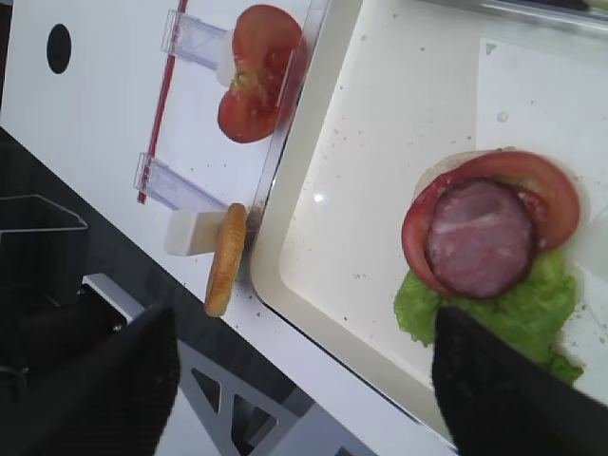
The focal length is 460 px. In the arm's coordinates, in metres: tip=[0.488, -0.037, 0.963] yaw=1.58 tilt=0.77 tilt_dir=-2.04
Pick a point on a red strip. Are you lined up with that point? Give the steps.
Red strip: at (169, 66)
Going straight down, the gripper lands at: (497, 269)
Gap right in the image ≈ -0.308 m
Gap up in the image ≈ 0.155 m
Image right, in the arm's axes = (cos(yaw), sin(yaw)) = (cos(1.58), sin(1.58)) = (-0.009, 1.000)
Image up, in the arm's axes = (-sin(yaw), cos(yaw)) = (-1.000, -0.009)
Move = gap right × image right + gap up × image up = -0.308 × (-0.009, 1.000) + 0.155 × (-1.000, -0.009) = (-0.152, -0.309) m
Target = tip + move = (0.488, -0.037) + (-0.152, -0.309) = (0.336, -0.346) m
Distance to move = √((-0.152)² + (-0.309)²) = 0.344 m
Lined up (within 0.02 m)? 0.344 ≥ 0.02, so no
